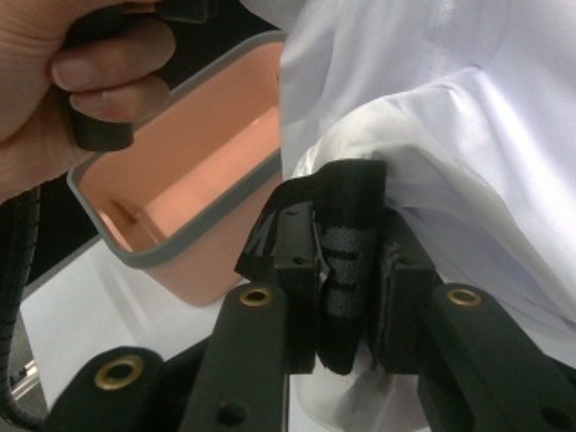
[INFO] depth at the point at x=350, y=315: 0.083 m
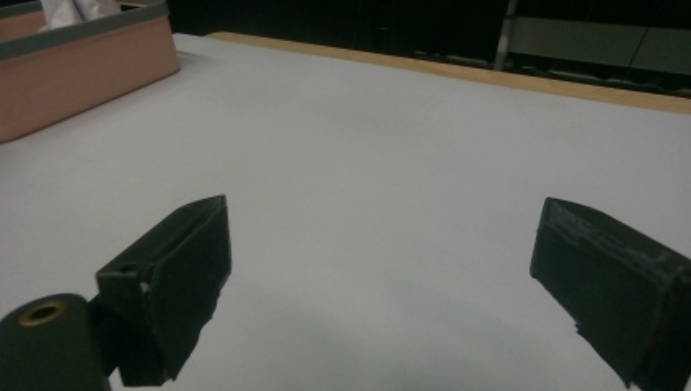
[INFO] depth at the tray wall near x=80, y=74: 0.390 m
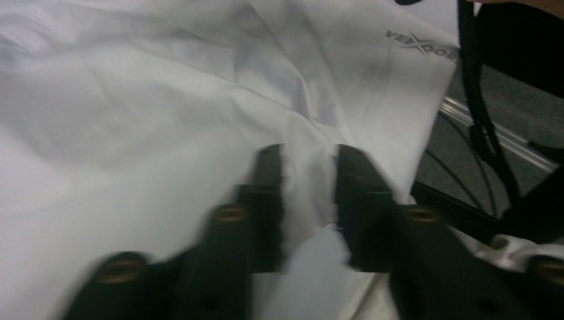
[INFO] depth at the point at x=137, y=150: 0.147 m
